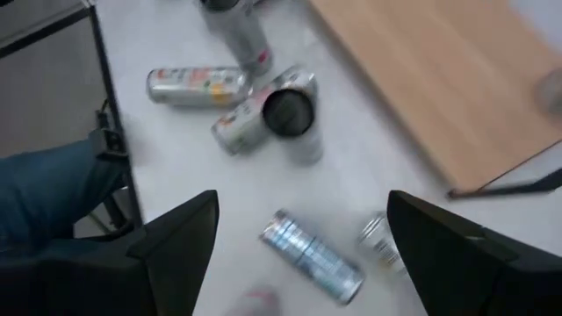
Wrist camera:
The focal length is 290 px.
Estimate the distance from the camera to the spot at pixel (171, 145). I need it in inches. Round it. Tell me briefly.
Its depth is about 19 inches.
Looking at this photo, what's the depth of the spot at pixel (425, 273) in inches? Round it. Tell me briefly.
3 inches from the camera.
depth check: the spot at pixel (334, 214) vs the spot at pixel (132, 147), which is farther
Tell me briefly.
The more distant is the spot at pixel (132, 147).
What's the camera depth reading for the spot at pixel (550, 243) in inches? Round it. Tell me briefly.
The camera is 14 inches from the spot at pixel (550, 243).
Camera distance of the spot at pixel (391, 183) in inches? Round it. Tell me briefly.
Around 16 inches.
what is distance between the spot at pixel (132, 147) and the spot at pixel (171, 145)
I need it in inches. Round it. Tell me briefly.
It's about 3 inches.
